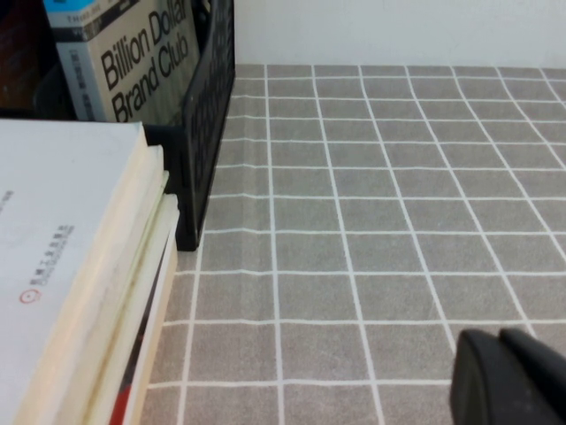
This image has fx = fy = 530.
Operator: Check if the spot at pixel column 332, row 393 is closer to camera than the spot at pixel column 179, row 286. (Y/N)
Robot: Y
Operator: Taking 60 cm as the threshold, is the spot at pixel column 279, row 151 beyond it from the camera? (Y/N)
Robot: N
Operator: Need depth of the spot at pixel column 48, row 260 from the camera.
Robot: 20.2 cm
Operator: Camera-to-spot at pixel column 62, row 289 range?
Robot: 19.1 cm
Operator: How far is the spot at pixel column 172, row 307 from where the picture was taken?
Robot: 31.2 cm
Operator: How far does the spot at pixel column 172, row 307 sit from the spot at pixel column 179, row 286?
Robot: 1.7 cm
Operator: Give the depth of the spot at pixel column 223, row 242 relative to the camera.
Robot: 35.8 cm
